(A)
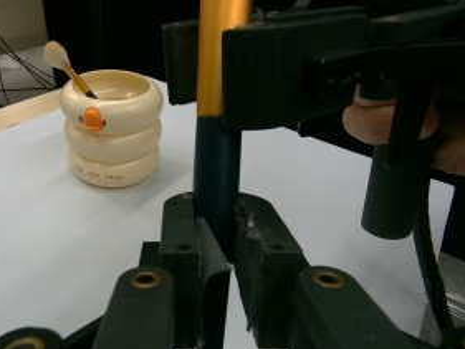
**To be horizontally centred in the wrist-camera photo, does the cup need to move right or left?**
right

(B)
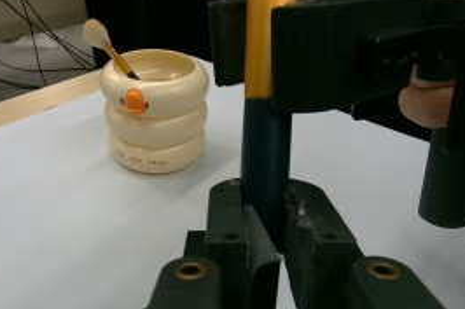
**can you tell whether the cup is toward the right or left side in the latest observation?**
left

